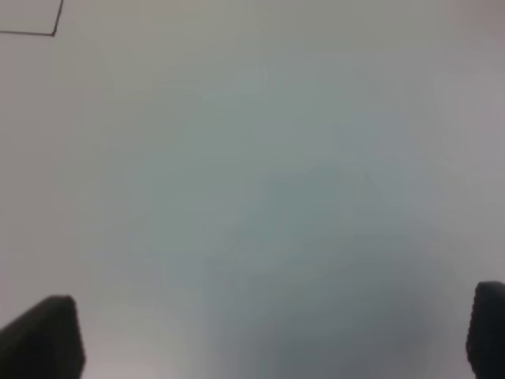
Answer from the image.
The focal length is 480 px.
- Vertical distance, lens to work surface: 0.373 m
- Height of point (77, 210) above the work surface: 0.000 m
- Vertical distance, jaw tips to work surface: 0.251 m
